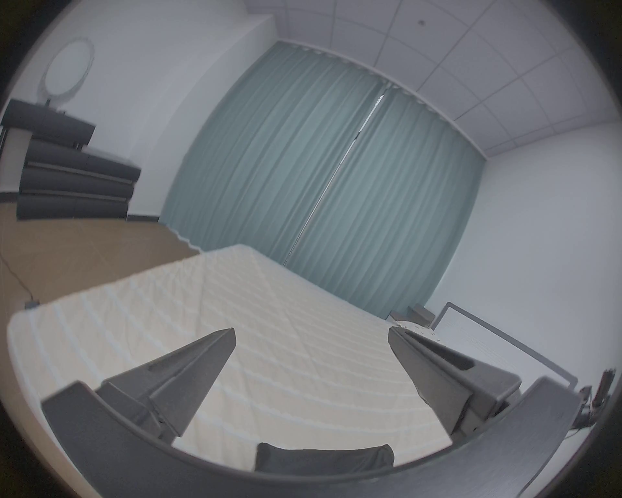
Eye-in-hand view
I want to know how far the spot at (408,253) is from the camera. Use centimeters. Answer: approximately 165.6cm
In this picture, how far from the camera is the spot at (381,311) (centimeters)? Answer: approximately 173.7cm
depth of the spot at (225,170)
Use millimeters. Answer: approximately 1564mm
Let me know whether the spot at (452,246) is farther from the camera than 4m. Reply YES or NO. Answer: NO
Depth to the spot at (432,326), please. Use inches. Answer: approximately 56.1in
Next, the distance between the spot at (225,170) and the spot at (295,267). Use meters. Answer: approximately 1.267m
